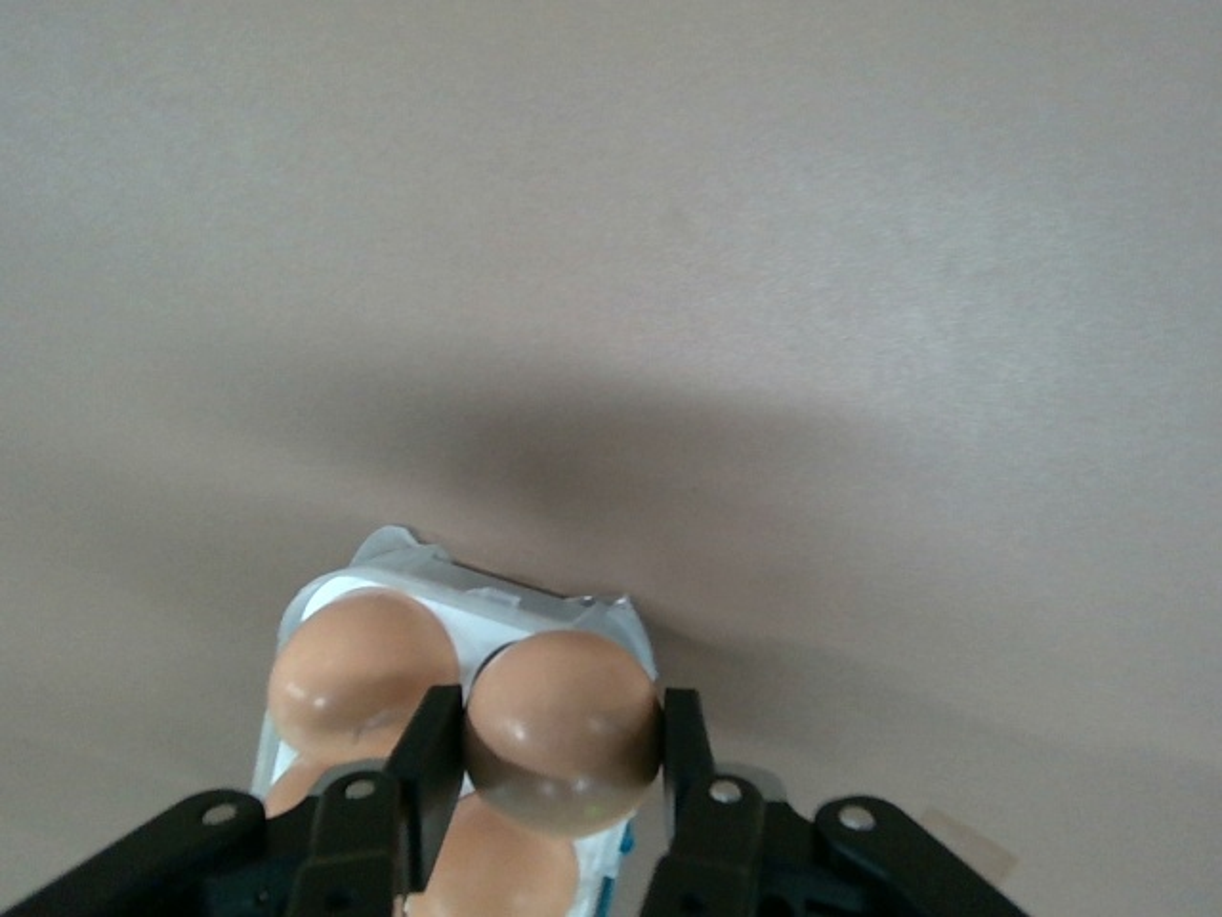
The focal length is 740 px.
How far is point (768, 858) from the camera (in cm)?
10.6
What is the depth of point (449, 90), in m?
0.212
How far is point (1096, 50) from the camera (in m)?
0.185
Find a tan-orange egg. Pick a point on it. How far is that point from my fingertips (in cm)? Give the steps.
Where the fingertips would meet: pixel (567, 730), depth ≈ 16.4 cm
Tan-orange egg: pixel (562, 736), depth ≈ 13.7 cm
Ahead = object depth − fingertip depth = 13.7 − 16.4 = -2.7 cm
Right of the fingertips ≈ 0.1 cm
Down from the fingertips ≈ -0.9 cm
Distance = √(ahead² + right² + down²) = √((-2.7)² + 0.1² + (-0.9)²) = 2.8 cm
